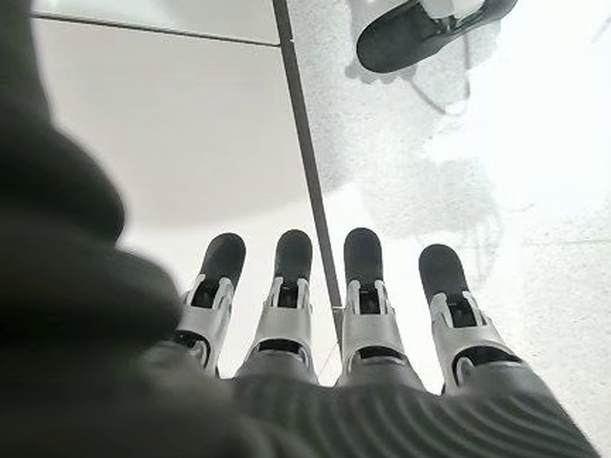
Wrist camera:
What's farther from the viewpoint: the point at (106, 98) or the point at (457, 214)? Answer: The point at (457, 214) sits farther back.
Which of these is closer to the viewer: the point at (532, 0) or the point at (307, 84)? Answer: The point at (532, 0) sits closer.
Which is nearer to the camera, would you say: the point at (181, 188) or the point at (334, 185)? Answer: It's the point at (181, 188).
